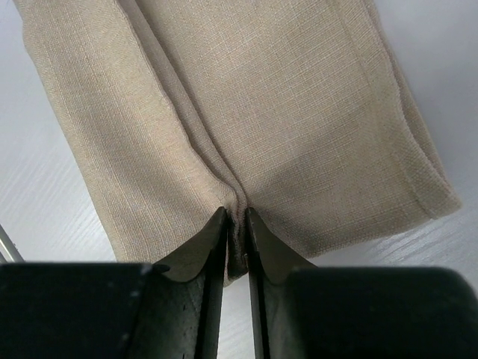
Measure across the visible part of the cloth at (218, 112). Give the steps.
True span ≈ 16.6 cm
Edge pixels: (74, 154), (396, 62)
Span in pixels = sqrt((396 - 74)^2 + (154 - 62)^2) = 335 px
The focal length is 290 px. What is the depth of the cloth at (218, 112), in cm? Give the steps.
Depth = focal length * true span / span in pixels = 290 * 16.6 / 335 = 14.4 cm
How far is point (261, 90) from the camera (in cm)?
14.0
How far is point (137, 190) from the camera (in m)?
0.154
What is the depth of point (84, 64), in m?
0.160
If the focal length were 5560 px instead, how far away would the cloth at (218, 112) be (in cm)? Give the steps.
Depth = focal length * true span / span in pixels = 5560 * 16.6 / 335 = 275.5 cm
